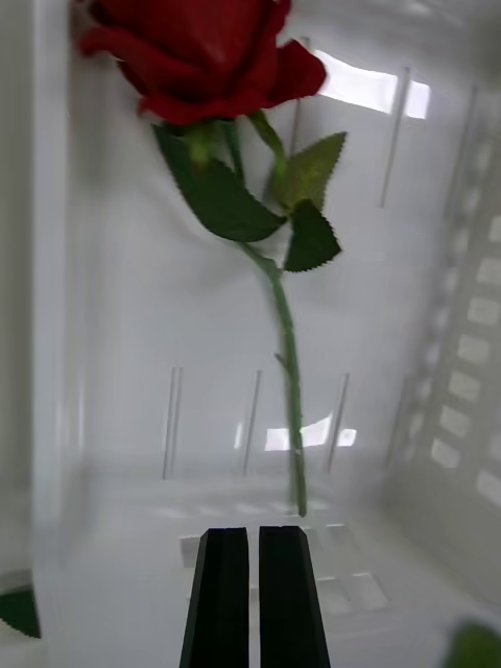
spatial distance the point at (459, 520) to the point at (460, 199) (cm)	20
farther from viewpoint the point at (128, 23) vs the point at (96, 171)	point at (96, 171)
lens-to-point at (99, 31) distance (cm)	15
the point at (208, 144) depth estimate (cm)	18
